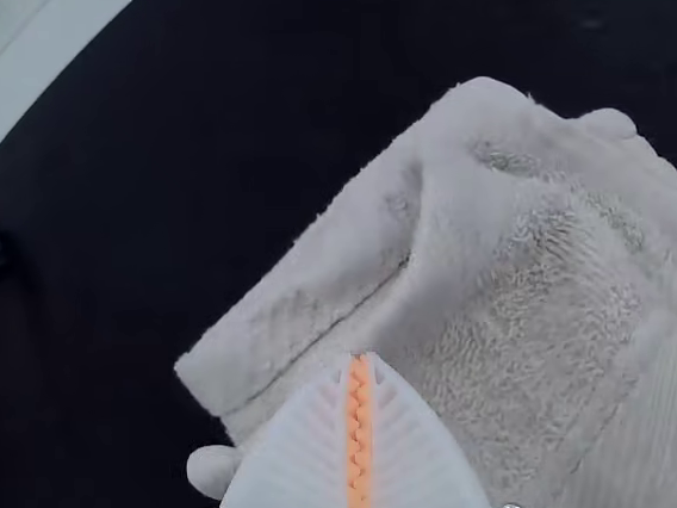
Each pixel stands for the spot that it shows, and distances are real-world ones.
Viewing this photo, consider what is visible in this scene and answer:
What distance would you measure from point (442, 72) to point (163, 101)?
0.473ft

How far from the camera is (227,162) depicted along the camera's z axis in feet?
0.824

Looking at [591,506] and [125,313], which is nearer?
[591,506]

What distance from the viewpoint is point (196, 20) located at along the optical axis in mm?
324

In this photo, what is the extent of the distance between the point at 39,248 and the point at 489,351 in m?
0.236

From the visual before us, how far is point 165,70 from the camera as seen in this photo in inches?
12.32

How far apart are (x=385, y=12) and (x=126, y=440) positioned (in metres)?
0.191

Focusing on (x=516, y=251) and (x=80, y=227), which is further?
(x=80, y=227)

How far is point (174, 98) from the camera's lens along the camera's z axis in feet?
0.966

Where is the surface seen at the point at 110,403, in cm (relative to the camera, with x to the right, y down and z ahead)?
(-8.4, 5.5, 22.4)

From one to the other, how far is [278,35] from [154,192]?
0.290 ft

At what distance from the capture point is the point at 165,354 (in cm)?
22.0

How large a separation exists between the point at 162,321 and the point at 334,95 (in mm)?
104

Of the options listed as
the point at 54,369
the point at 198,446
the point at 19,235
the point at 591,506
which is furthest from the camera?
the point at 19,235

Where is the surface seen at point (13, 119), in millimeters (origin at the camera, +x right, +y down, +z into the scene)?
(-229, -95, 399)

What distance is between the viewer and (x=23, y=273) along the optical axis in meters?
0.295

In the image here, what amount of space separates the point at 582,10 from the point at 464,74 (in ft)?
0.165

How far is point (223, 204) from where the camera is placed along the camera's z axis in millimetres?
241

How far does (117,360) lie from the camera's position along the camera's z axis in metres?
0.232

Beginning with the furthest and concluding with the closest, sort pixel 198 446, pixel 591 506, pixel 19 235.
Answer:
pixel 19 235, pixel 198 446, pixel 591 506

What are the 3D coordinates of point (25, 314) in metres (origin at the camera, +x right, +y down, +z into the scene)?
(-0.149, 0.028, 0.278)

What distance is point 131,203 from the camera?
0.891ft

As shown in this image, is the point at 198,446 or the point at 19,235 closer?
the point at 198,446
